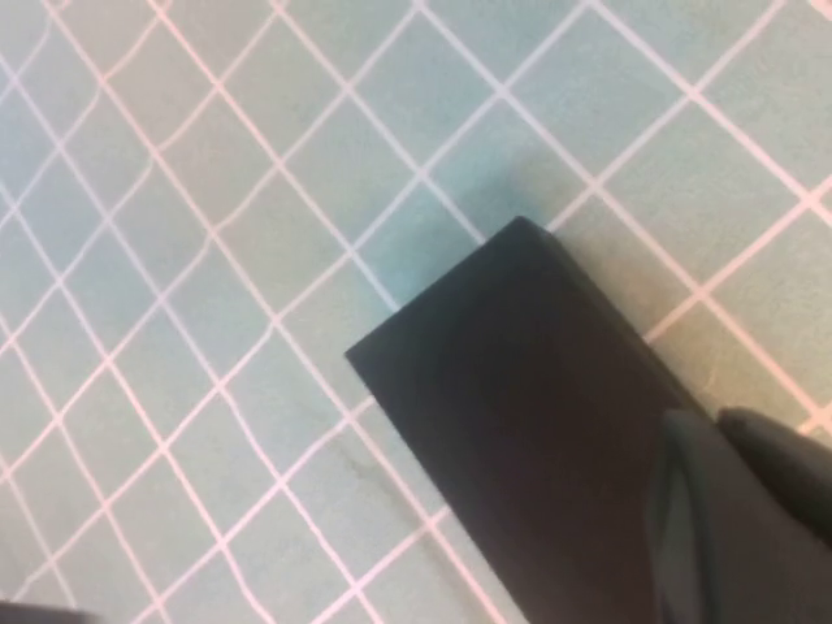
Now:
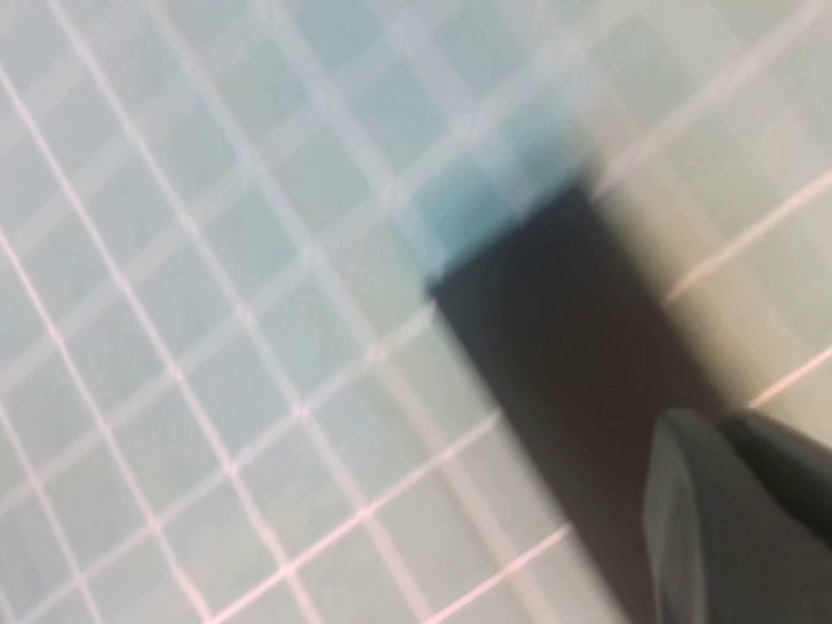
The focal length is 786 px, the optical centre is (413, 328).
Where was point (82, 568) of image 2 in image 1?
out of view
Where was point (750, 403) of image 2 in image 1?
hidden
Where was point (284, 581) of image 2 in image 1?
out of view
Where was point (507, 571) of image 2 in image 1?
out of view
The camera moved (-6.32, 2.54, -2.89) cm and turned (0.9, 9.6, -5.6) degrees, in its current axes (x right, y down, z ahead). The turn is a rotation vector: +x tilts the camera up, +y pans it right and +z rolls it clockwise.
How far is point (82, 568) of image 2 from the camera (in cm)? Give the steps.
In image 1: out of view, so can't triangulate
Estimated depth ≈ 36.6 cm
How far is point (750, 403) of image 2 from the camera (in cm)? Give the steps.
In image 1: hidden, so can't triangulate
Estimated depth ≈ 30.8 cm
